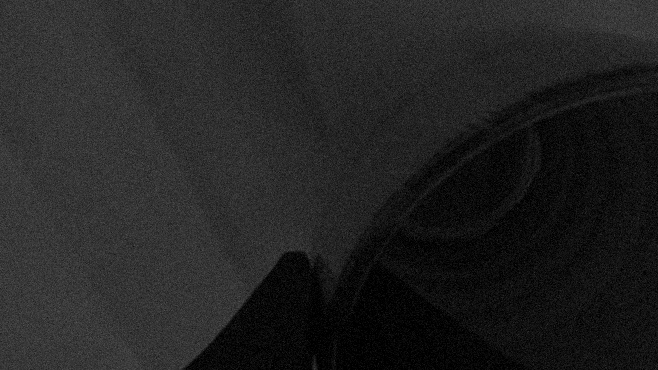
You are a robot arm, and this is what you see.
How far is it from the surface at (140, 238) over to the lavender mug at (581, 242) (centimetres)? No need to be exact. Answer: A straight line from the surface at (140, 238) to the lavender mug at (581, 242) would be 13 cm long.
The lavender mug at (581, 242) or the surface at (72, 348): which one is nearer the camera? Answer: Comparing the lavender mug at (581, 242) and the surface at (72, 348), the smaller distance from the camera belongs to the lavender mug at (581, 242).
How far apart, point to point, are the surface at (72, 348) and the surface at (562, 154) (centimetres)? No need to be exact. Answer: The surface at (562, 154) lies at a distance from the surface at (72, 348) of about 17 cm.
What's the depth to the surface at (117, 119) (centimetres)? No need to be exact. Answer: The distance between the lens and the surface at (117, 119) is 18 cm.
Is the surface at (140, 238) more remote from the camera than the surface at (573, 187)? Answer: Yes
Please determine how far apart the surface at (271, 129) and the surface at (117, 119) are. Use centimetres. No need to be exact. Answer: The Euclidean distance from the surface at (271, 129) to the surface at (117, 119) measures 5 cm.
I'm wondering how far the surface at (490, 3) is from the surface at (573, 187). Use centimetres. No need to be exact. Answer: The distance of the surface at (573, 187) from the surface at (490, 3) is about 6 cm.
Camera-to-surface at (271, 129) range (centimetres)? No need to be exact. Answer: From the lens, the surface at (271, 129) is about 18 cm away.
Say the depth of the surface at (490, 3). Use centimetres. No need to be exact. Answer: Relative to the camera, the surface at (490, 3) sits at a depth of 17 cm.
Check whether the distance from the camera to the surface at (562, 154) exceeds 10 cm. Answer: Yes
